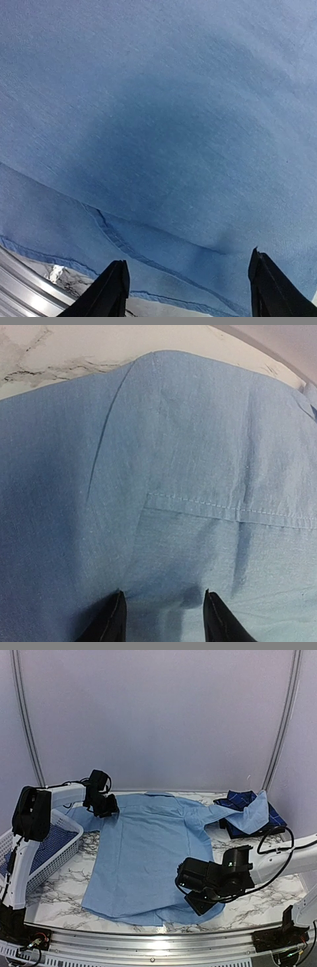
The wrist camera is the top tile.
1. lateral offset of the hem at pixel (140, 257) from the gripper fingers?
[A] right by 0.027 m [B] left by 0.027 m
B
2. What's the distance from my viewpoint to the hem at pixel (140, 257)?
[A] 0.262 m [B] 0.133 m [C] 0.068 m [D] 0.035 m
B
